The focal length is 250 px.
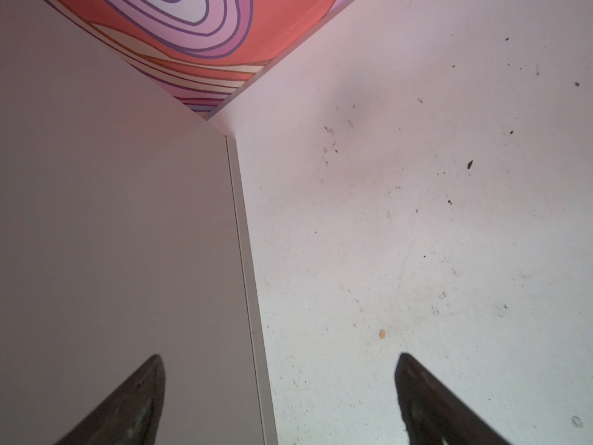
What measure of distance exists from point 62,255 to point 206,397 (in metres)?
0.16

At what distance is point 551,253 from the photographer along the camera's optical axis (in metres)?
0.21

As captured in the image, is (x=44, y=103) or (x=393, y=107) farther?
(x=393, y=107)

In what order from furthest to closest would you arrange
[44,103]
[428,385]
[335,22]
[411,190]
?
[335,22] > [411,190] > [44,103] > [428,385]

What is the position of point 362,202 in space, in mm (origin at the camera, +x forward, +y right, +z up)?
(289, 72, 21)

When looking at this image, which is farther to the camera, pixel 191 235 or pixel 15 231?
pixel 191 235

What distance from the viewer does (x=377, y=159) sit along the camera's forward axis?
0.29m

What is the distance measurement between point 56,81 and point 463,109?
361mm

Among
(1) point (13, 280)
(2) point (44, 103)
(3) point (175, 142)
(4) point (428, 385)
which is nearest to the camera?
(4) point (428, 385)

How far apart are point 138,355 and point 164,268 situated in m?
0.07

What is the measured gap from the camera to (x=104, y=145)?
0.691 ft

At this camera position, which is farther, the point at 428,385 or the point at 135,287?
the point at 135,287

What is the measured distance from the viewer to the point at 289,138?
0.36 meters

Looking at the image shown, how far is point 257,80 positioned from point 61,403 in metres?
0.43

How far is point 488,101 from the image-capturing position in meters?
0.25

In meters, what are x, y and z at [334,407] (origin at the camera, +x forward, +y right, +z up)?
(0.258, 0.037, -0.173)

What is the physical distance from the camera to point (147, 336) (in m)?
0.20

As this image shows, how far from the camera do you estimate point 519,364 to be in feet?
0.68

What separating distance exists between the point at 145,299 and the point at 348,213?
217mm

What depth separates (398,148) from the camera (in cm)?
28.3

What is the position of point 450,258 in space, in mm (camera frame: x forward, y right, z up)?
(241, 137, -30)

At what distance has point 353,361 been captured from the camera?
0.26 metres

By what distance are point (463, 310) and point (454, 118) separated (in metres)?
0.17
